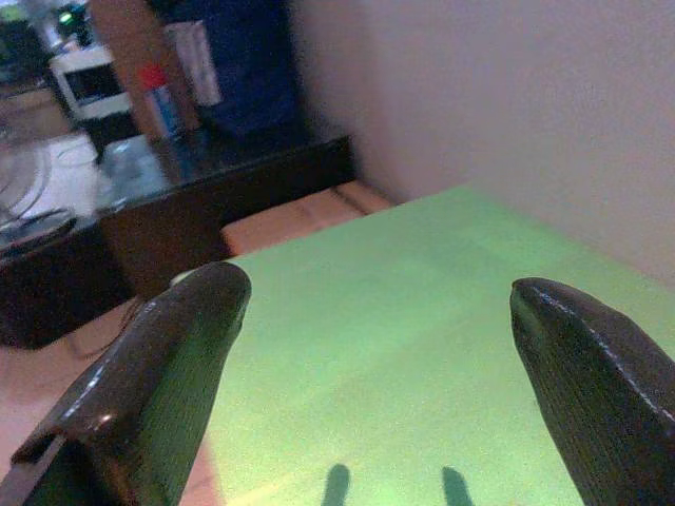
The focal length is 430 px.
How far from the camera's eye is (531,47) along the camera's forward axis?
458mm

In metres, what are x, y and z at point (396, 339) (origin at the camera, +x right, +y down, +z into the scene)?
(0.054, 0.080, 0.410)

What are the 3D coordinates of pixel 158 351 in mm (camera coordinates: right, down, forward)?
(-28, 15, 68)

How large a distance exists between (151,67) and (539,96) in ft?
2.87

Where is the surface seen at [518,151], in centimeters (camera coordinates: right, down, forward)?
(22.3, -12.9, 53.2)

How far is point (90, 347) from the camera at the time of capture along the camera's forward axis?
1216 millimetres

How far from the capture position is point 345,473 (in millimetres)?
308

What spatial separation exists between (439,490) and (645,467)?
26.3cm

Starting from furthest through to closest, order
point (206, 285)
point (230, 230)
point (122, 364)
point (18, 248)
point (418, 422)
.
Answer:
point (18, 248) → point (230, 230) → point (418, 422) → point (206, 285) → point (122, 364)

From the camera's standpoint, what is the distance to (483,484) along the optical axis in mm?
288

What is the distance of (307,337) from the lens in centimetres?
42.7

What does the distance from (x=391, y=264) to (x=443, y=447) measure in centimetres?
23.7

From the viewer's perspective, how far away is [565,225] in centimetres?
50.6

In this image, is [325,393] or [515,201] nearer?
[325,393]

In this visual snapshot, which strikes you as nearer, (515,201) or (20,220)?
(515,201)

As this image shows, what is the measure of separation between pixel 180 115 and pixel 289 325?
0.83m

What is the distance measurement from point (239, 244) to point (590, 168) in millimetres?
582

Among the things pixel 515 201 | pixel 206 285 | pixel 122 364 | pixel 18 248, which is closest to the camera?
pixel 122 364

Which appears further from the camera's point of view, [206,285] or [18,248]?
[18,248]

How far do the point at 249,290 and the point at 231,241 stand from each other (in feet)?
2.46

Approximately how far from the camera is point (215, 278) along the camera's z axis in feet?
0.30

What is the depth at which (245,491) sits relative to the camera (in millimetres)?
308

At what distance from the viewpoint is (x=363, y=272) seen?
1.663 ft
